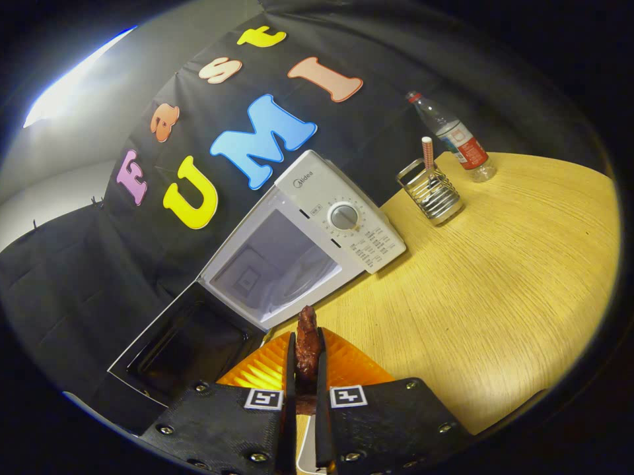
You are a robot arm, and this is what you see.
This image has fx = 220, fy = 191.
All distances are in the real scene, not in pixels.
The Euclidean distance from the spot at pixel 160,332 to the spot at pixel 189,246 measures 725 millimeters.
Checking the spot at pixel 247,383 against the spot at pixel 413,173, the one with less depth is the spot at pixel 247,383.
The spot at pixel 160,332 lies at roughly 266 millimeters from the camera.
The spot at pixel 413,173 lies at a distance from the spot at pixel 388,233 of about 123 millimeters.
